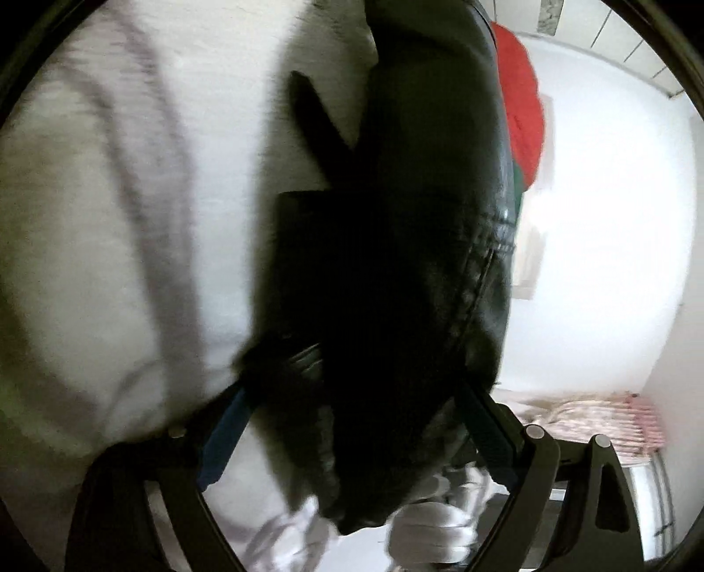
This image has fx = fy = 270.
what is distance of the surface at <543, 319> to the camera Roughly 1.810 m from the viewpoint.
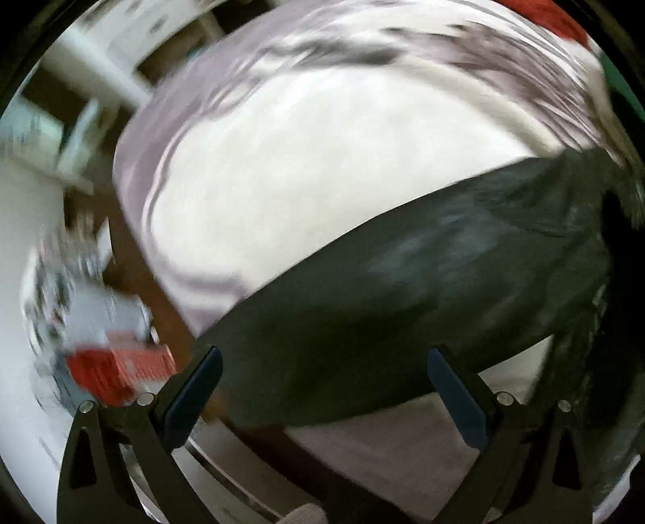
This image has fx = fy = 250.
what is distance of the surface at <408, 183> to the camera Roughly 0.199 m from the viewpoint.
